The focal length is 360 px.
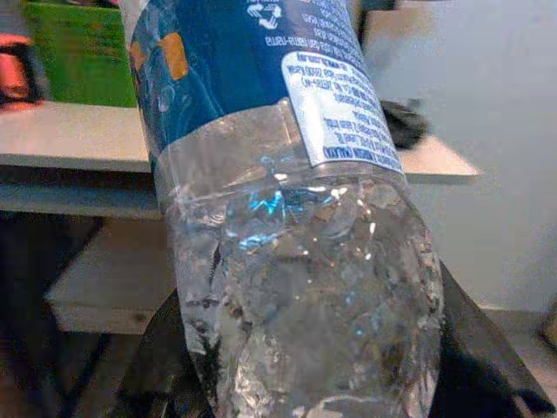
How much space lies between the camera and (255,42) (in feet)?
0.204

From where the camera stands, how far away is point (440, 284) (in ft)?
0.210

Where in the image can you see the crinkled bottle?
(287, 260)

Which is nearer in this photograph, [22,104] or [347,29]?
[347,29]

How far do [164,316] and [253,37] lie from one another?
0.183 ft

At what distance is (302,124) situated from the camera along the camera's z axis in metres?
0.062

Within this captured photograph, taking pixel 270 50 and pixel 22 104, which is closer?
pixel 270 50

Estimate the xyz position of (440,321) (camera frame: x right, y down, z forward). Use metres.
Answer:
(0.028, 0.020, 0.062)

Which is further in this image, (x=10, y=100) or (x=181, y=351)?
(x=10, y=100)

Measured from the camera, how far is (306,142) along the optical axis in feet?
0.201

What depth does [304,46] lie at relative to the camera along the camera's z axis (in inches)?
2.58

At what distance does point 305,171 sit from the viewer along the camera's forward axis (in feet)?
0.199

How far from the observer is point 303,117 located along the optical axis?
0.062 m

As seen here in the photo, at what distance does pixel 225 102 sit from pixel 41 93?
0.613 m

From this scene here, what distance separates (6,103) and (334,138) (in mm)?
593

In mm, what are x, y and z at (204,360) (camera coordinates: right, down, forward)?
(-13, 25, 58)

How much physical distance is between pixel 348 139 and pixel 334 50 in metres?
0.020

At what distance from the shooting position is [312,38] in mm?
67
